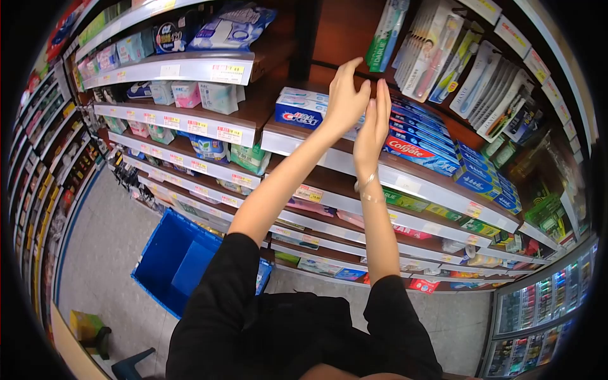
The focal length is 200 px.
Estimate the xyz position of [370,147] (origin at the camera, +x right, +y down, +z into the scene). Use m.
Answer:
(0.095, -0.060, 0.277)

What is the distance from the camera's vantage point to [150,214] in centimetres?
145.8

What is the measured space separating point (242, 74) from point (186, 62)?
0.448 feet

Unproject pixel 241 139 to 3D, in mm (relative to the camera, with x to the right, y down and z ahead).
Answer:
(-138, -102, 393)

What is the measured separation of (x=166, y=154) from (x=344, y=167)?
1.918 ft

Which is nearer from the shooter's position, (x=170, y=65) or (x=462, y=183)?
(x=170, y=65)

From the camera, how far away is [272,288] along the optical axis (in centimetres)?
127.3

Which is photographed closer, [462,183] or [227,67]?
[227,67]

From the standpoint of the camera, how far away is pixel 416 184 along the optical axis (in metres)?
0.381

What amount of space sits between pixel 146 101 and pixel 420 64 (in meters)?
0.759

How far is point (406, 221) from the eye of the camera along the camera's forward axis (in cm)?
50.2

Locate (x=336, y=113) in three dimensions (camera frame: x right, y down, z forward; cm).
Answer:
(4.4, -10.6, 26.4)

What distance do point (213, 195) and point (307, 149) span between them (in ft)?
1.807

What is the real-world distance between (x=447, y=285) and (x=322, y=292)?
1089 millimetres

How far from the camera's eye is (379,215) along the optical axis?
33.5 centimetres

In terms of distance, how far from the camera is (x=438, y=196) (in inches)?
15.05

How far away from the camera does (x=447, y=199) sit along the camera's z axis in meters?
0.380

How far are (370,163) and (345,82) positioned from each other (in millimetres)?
131

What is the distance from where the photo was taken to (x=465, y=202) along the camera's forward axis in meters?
0.374

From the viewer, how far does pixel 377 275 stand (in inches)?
13.75
